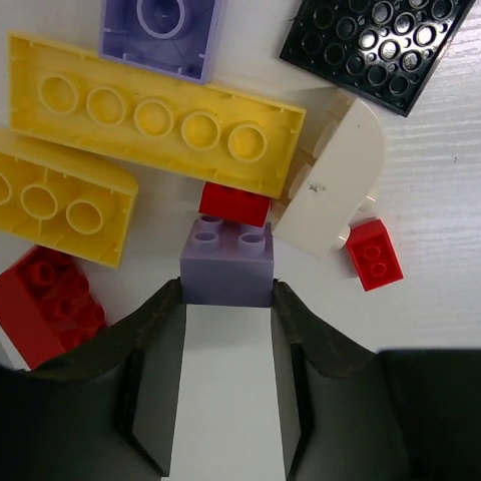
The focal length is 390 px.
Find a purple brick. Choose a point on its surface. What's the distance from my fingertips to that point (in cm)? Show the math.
Where the fingertips would meet: at (228, 289), depth ≈ 14.9 cm
Purple brick: at (227, 258), depth ≈ 13.1 cm
Ahead = object depth − fingertip depth = 13.1 − 14.9 = -1.8 cm
Right of the fingertips ≈ 0.1 cm
Down from the fingertips ≈ -1.3 cm
Distance = √(ahead² + right² + down²) = √((-1.8)² + 0.1² + (-1.3)²) = 2.2 cm
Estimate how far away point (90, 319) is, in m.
0.168
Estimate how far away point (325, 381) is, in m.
0.052
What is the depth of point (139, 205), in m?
0.156
